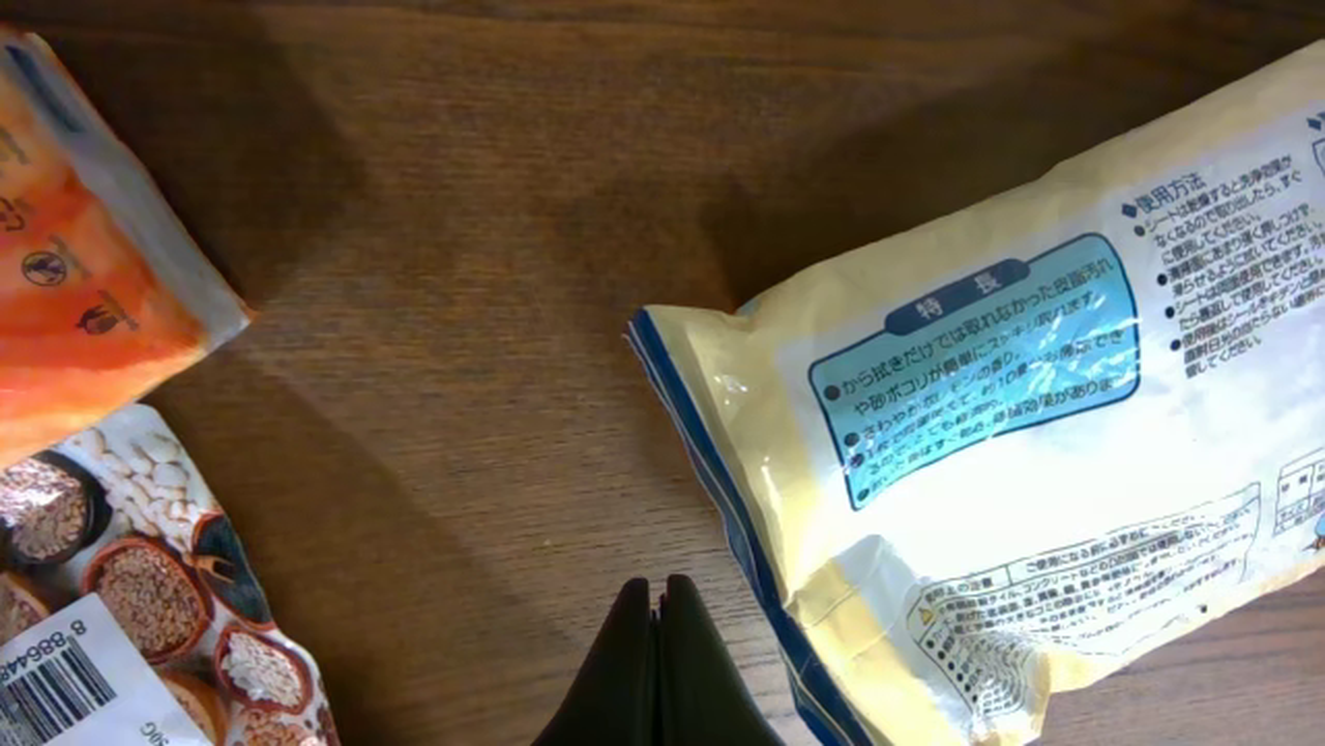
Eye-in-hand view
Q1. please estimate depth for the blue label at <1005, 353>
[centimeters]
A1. I'd say 11.6 cm.

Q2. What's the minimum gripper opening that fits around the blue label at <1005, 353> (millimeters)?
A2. Maybe 29 mm.

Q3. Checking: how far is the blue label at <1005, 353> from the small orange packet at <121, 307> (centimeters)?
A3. Best guess: 13.4 cm.

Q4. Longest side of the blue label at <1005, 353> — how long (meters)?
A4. I'd guess 0.059 m.

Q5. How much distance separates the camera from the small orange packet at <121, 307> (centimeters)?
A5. Maybe 8.8 cm.

